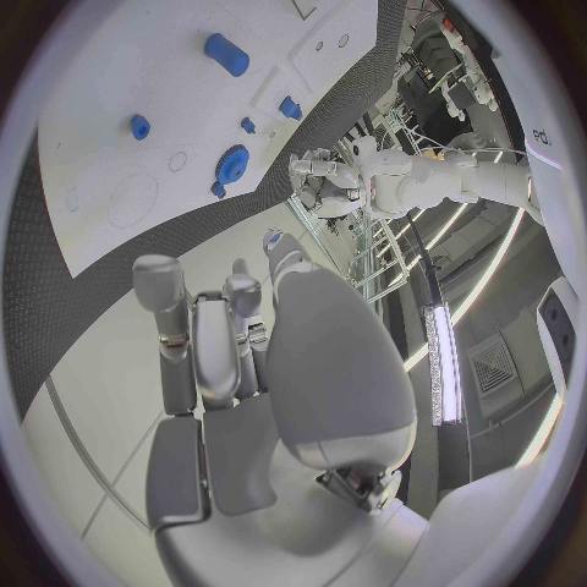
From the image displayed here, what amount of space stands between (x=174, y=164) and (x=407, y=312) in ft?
8.848

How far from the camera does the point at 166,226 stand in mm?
229

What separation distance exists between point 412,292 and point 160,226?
281.0cm

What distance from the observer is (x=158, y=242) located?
0.238m

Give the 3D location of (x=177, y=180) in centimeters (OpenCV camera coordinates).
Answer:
(-15.0, -12.3, 17.5)

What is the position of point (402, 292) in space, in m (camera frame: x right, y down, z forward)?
(1.792, -0.005, 2.203)

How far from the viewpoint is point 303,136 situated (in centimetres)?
34.7

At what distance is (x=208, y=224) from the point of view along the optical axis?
358mm

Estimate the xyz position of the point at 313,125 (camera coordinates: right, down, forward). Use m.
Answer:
(0.065, -0.337, 0.328)

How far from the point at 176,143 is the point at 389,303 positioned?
2.777 meters

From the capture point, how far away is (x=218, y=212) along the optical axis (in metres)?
0.353

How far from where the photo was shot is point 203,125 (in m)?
0.138

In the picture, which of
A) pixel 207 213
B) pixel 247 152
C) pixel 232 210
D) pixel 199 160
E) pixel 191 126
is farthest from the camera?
pixel 232 210

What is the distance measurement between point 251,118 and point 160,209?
16.9cm

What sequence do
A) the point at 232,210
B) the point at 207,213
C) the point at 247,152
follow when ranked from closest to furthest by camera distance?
the point at 247,152 < the point at 207,213 < the point at 232,210

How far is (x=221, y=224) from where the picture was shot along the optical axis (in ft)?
1.398

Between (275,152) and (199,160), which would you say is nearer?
(199,160)

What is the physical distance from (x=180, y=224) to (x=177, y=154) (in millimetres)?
137

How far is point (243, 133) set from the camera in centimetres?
20.3

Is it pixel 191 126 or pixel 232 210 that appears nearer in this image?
pixel 191 126

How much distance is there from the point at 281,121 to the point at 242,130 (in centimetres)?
8.7

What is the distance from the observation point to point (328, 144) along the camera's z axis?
518 mm

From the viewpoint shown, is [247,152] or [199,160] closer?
[199,160]
